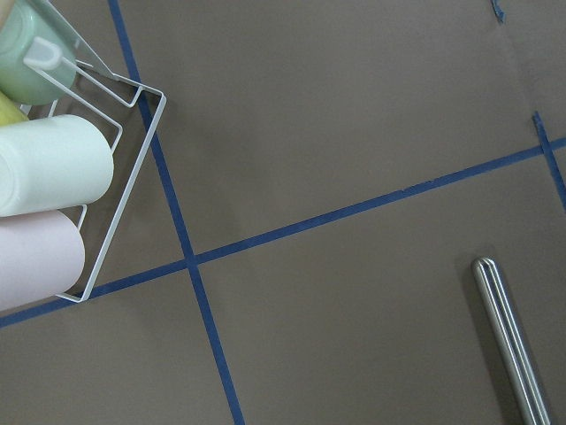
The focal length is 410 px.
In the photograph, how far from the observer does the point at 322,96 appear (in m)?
0.442

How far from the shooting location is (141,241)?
42.4 cm

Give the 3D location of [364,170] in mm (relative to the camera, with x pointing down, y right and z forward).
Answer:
(-47, 86, 437)

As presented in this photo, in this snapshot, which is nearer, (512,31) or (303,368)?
(303,368)

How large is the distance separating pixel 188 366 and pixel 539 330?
0.366 metres

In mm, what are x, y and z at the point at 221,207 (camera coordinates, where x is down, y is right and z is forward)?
(-8, -65, 429)

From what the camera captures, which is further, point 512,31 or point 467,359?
point 512,31

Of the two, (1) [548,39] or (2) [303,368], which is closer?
(2) [303,368]

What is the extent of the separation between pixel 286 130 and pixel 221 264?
157 millimetres

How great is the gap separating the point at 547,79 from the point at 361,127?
0.709 feet

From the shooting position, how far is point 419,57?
17.66 inches

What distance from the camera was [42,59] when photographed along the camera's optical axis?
0.919ft

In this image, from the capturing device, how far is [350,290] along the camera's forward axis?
1.399 ft

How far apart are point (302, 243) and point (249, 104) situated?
0.158 metres

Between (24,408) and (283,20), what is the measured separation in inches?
18.92

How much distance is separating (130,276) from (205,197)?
0.111 meters

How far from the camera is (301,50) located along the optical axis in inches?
17.51

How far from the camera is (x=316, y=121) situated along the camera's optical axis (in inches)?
17.30

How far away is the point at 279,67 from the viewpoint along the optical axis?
443 mm

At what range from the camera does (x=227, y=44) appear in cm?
44.3

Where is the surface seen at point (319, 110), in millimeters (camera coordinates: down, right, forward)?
(-112, 39, 440)
